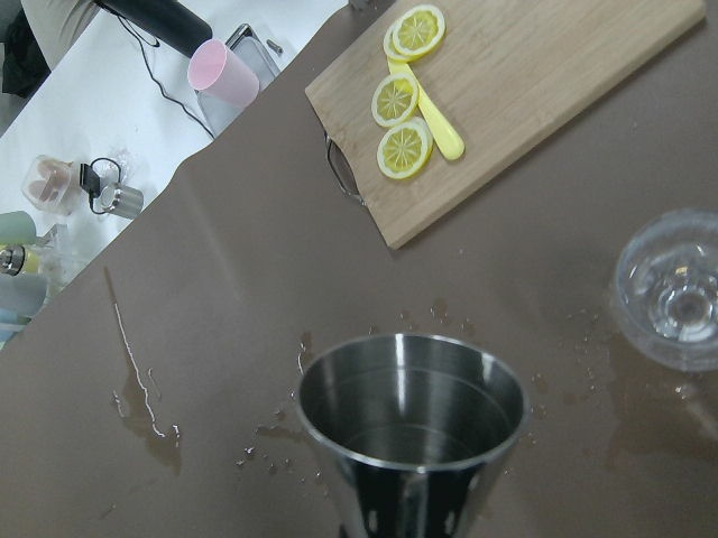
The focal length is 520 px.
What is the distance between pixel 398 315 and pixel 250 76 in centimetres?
45.3

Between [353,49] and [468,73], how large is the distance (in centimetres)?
15.2

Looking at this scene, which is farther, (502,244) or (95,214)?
(95,214)

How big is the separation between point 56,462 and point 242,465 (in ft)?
1.225

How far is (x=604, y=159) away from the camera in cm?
44.6

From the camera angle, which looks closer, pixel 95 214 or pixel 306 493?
pixel 306 493

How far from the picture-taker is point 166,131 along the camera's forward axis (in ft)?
3.150

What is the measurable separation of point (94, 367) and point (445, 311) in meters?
0.554

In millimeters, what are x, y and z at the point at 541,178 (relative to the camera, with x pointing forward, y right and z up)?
(472, 164, 84)

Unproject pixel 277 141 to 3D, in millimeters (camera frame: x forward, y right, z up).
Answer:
(656, -103, 164)

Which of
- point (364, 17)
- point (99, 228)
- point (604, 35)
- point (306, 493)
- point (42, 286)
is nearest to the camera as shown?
point (604, 35)

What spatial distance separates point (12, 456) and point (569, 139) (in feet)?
3.058

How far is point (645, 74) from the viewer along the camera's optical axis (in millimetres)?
441

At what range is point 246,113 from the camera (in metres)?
0.696

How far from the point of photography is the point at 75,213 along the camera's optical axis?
107.0cm

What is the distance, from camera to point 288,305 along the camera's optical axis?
59.8 centimetres

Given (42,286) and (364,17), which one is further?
(42,286)

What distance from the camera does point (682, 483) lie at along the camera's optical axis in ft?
1.235

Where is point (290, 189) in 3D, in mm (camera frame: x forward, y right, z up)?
(631, -84, 99)

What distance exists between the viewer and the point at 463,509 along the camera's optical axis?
0.218 metres

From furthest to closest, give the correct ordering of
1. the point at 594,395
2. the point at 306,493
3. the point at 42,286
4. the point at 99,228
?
the point at 99,228
the point at 42,286
the point at 306,493
the point at 594,395

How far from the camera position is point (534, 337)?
1.478ft

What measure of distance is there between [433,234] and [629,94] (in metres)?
0.208
